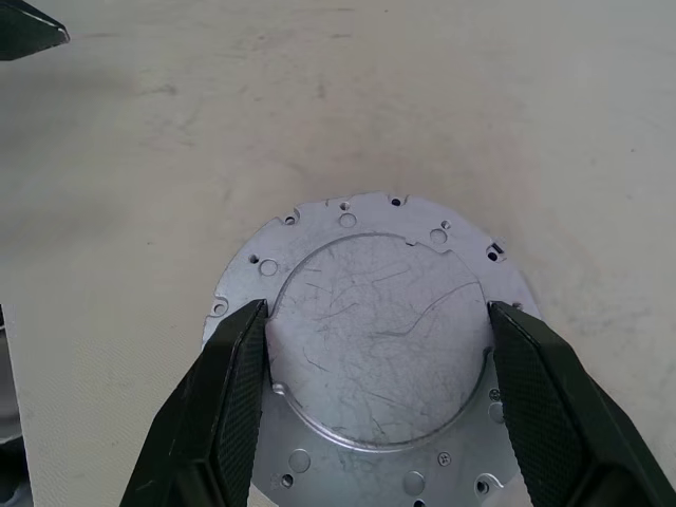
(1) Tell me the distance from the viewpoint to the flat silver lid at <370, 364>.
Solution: 9.5 centimeters
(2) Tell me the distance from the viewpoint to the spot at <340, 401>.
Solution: 9.2 centimeters
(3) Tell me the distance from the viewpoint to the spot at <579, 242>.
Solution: 16.8 centimeters
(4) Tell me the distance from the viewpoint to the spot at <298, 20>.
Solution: 22.8 centimeters
